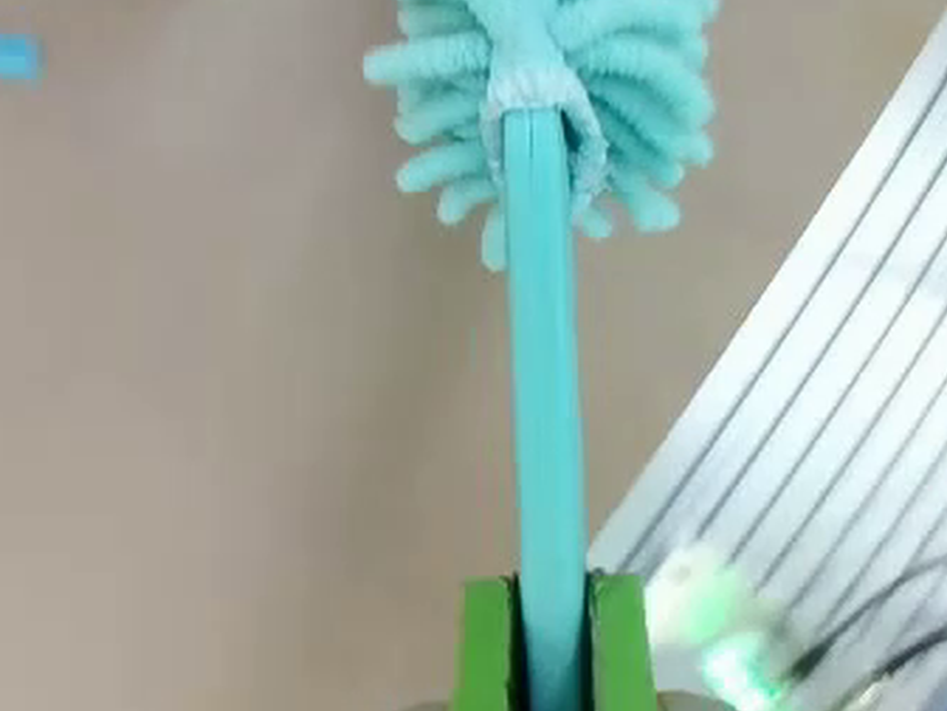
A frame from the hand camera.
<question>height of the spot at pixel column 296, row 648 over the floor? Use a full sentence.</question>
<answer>Relative to the floor, the height of the spot at pixel column 296, row 648 is 0.0 centimeters.</answer>
